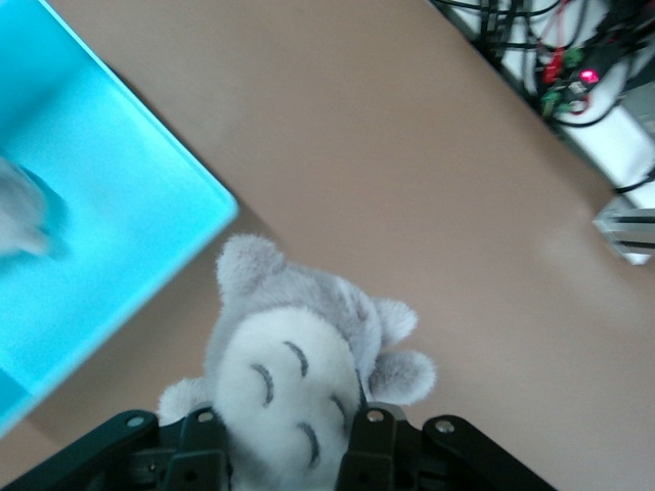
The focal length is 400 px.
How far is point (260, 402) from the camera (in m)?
0.105
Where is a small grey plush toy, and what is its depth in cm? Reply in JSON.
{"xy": [22, 198], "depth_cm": 36.1}
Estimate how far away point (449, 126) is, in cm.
43.9
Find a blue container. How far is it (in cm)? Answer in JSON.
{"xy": [135, 207], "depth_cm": 41.5}
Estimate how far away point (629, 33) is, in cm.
39.1
